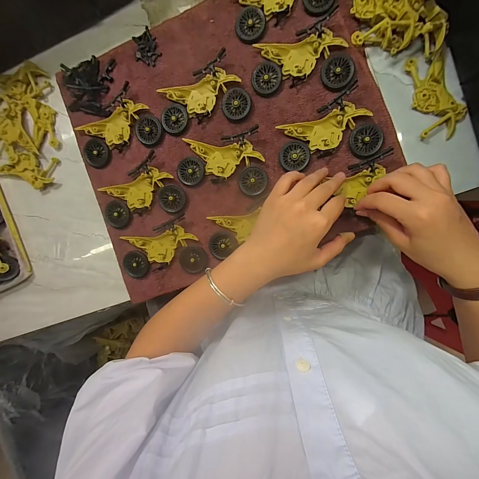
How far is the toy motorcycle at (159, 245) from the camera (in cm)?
32.4
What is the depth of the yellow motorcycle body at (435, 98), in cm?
27.2
